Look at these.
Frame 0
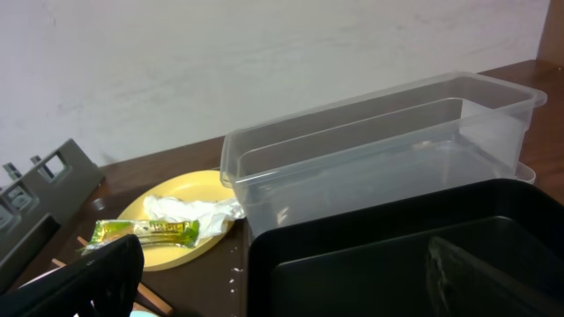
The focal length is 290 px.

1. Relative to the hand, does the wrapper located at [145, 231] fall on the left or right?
left
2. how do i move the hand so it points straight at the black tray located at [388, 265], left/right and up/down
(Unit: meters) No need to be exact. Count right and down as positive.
+0.10, +0.13
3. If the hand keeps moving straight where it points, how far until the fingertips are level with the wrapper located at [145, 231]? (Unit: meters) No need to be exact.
0.21
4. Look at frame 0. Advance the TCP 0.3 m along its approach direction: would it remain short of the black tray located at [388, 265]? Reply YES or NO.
NO.
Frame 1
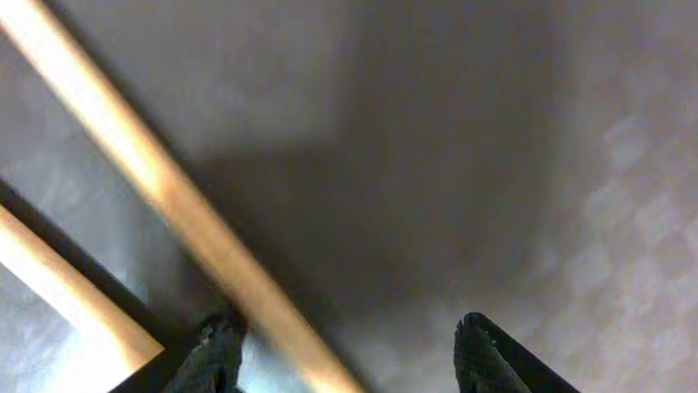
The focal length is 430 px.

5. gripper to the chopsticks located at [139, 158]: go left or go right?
left
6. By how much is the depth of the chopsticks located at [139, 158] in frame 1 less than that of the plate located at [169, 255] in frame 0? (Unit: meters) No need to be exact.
0.25
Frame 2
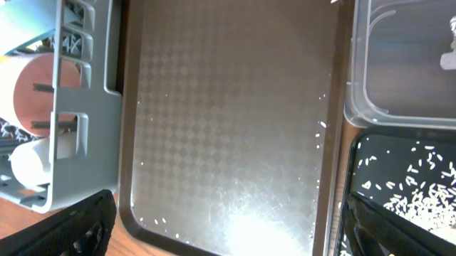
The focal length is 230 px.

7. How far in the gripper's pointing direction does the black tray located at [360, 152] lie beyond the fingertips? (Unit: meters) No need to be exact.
0.13
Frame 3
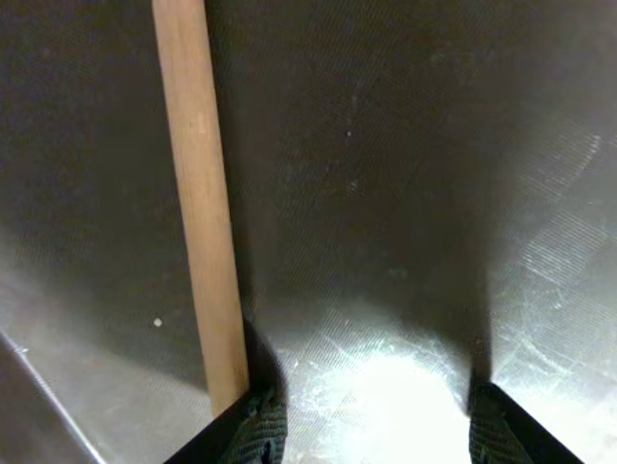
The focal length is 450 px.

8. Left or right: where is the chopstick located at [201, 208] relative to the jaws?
left
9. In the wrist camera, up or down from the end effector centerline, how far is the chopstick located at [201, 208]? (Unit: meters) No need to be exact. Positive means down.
-0.04
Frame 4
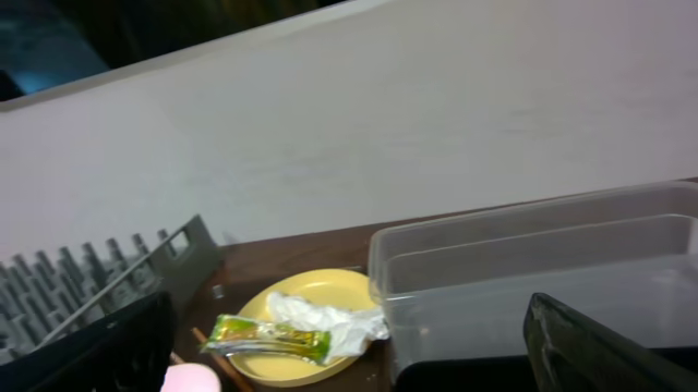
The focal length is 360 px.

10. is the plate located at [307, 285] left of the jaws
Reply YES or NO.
YES.
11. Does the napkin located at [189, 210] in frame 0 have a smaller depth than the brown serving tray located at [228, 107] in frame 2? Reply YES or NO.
NO.
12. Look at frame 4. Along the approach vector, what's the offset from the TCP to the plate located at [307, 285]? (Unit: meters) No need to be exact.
0.32
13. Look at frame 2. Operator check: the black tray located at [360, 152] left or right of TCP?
right
